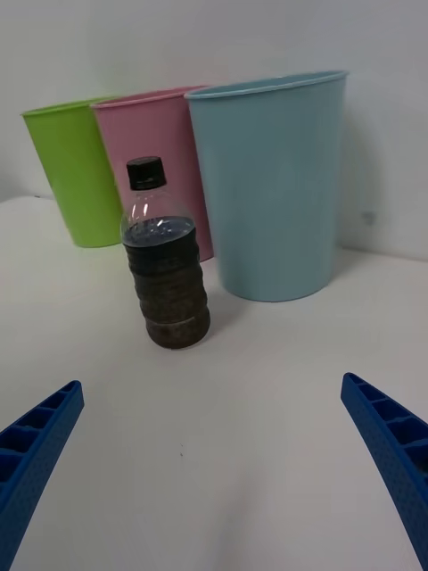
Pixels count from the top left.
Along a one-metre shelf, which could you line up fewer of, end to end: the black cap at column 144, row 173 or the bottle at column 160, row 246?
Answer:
The bottle.
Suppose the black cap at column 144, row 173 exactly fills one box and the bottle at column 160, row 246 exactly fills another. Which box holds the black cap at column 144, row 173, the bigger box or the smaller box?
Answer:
The smaller box.
